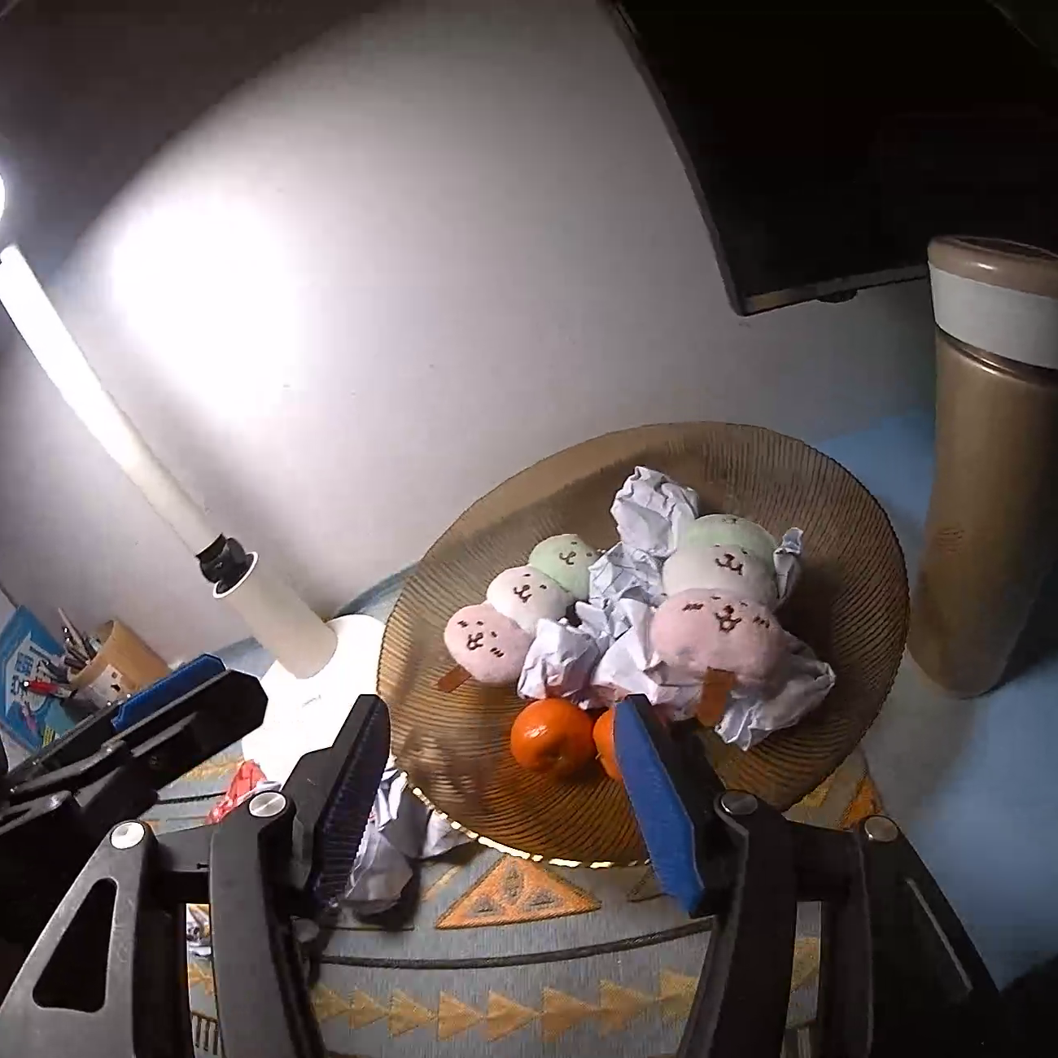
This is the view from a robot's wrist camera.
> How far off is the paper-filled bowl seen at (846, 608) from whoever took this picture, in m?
0.188 meters.
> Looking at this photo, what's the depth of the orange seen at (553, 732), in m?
0.226 meters.
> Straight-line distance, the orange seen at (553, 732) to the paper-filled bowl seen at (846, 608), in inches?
5.9 inches.
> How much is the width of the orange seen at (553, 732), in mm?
39 millimeters.
